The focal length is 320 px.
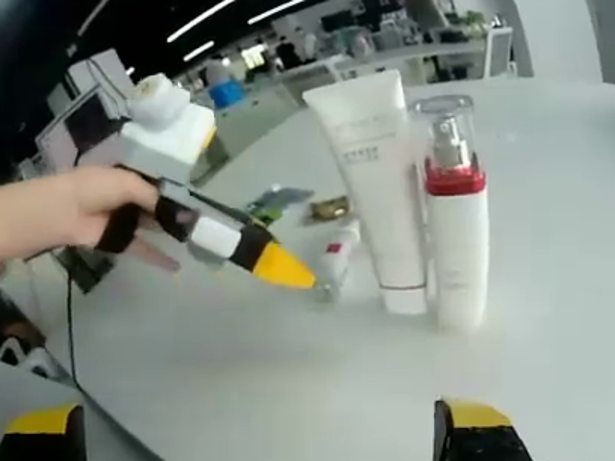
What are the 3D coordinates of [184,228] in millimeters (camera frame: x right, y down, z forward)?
(-85, -3, 211)

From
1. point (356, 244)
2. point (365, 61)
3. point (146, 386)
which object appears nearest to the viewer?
point (146, 386)

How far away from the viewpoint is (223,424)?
21.8 cm

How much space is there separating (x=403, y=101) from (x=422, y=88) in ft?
3.12

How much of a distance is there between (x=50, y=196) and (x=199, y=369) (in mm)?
211

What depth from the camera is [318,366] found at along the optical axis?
242 mm

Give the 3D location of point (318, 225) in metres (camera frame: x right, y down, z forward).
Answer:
(0.015, -0.007, 0.432)

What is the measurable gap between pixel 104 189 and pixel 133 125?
5.2 centimetres

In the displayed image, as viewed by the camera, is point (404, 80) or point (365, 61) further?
point (365, 61)

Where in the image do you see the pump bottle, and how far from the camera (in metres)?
(454,231), 0.176 metres

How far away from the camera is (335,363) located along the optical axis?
0.786 ft

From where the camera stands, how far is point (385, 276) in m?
0.24

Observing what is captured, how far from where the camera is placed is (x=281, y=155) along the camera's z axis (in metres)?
0.78

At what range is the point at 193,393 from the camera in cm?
25.3

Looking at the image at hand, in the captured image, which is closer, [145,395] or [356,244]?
[145,395]

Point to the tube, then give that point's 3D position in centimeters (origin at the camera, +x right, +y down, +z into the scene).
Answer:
(371,186), at (4.2, -2.9, 20.3)

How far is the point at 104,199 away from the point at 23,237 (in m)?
0.07

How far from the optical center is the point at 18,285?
3.975 feet

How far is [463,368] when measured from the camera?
0.20 meters
